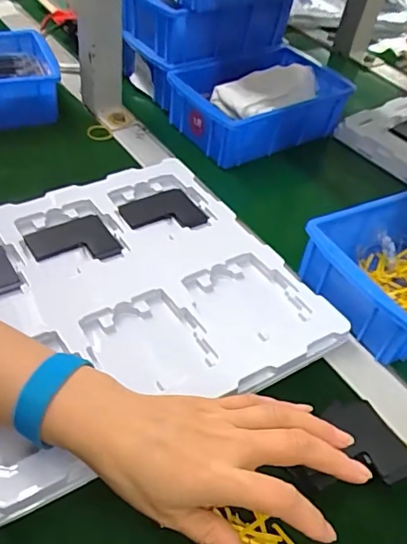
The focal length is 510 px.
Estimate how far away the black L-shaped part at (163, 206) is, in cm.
52.0
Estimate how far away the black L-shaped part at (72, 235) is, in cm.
48.8
